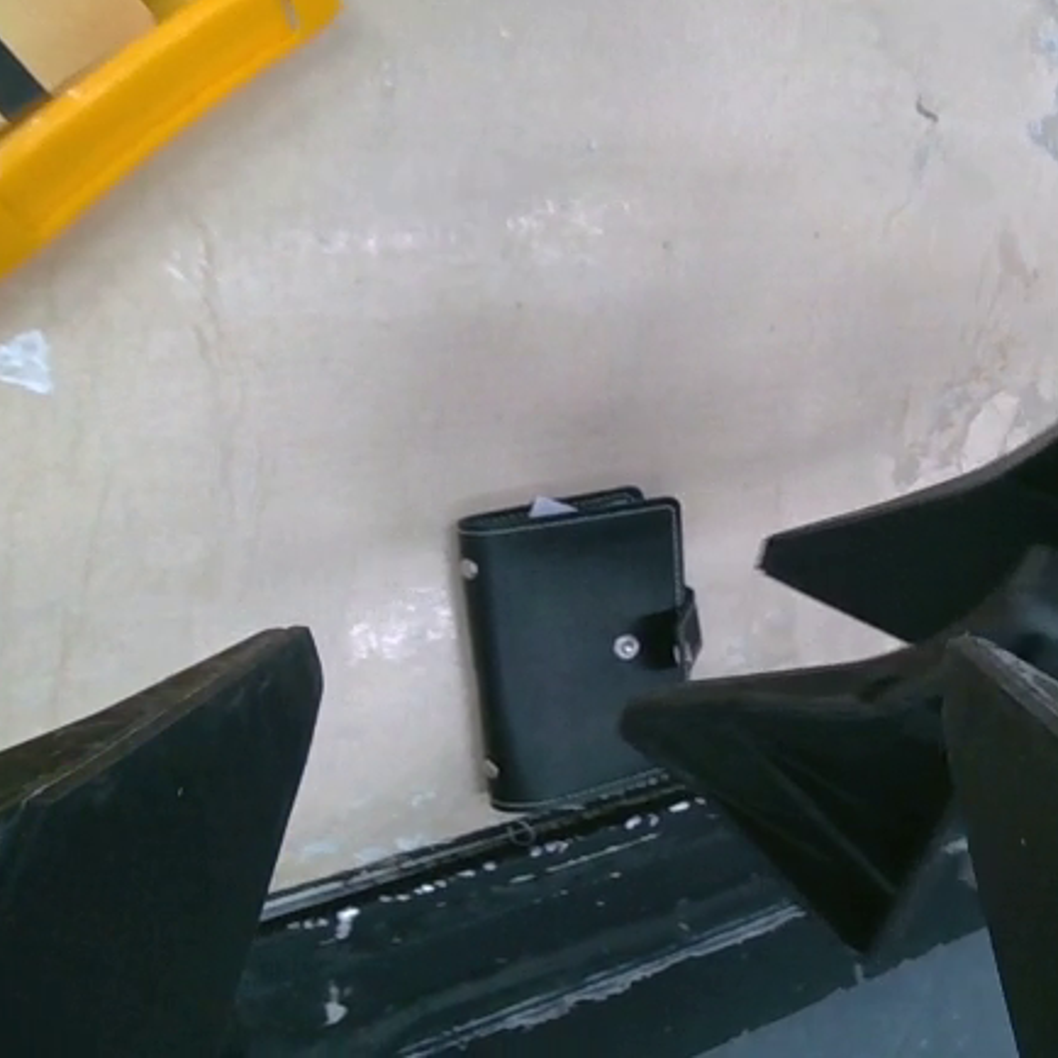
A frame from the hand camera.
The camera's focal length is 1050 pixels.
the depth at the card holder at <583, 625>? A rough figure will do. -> 37 cm
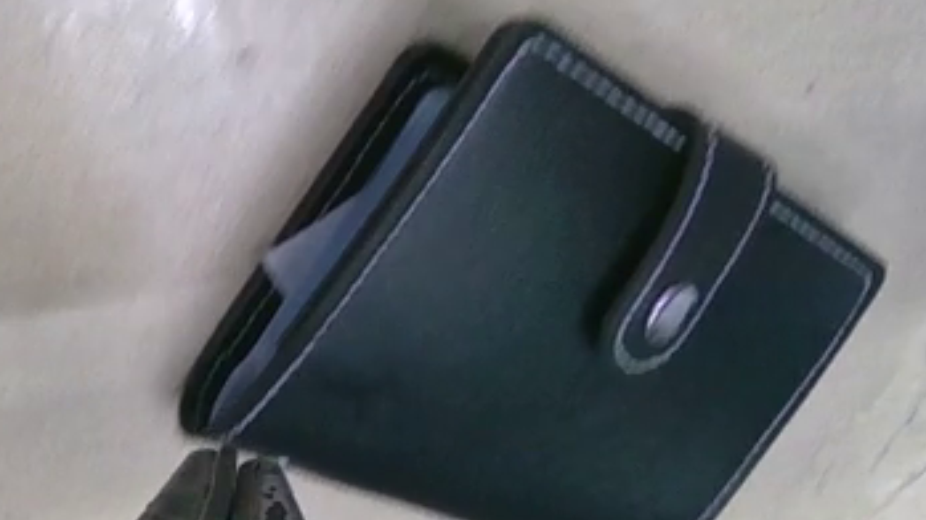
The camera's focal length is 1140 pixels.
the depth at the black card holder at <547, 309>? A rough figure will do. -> 17 cm
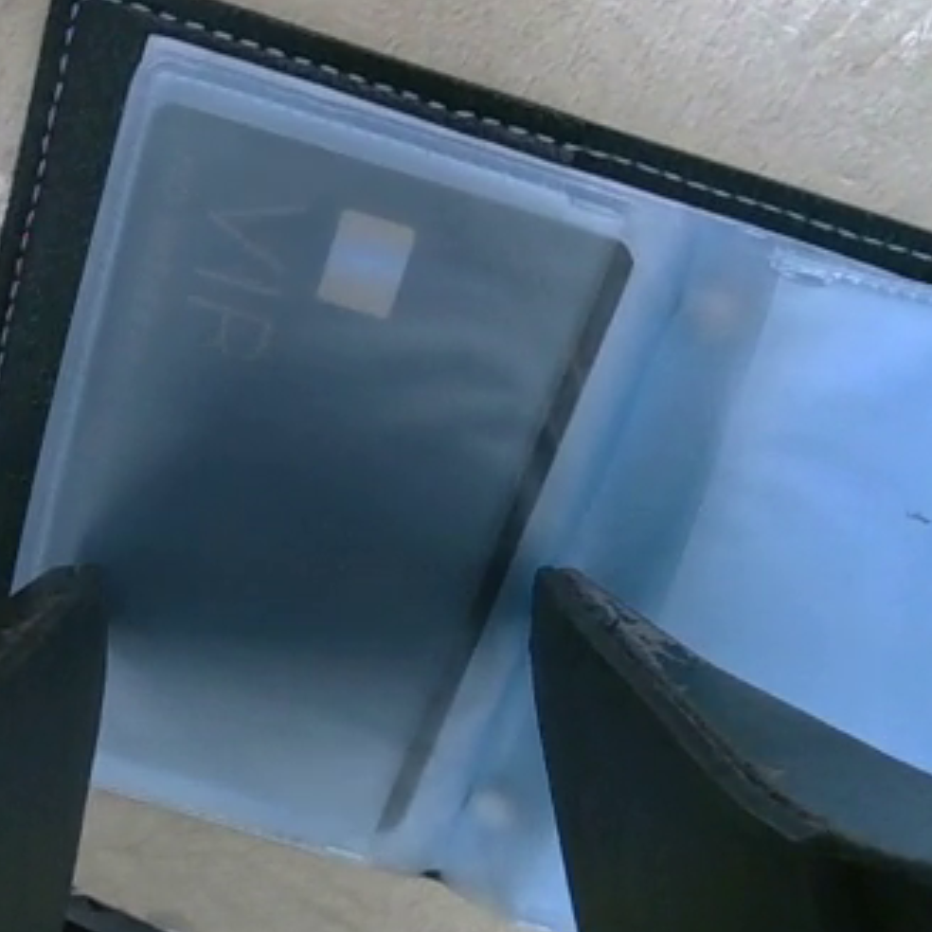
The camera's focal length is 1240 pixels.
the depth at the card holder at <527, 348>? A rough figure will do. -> 14 cm
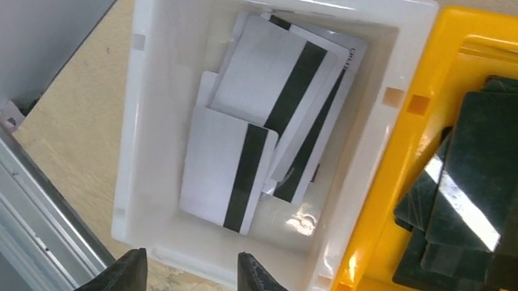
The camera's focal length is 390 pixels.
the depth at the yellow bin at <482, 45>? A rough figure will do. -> 13 cm
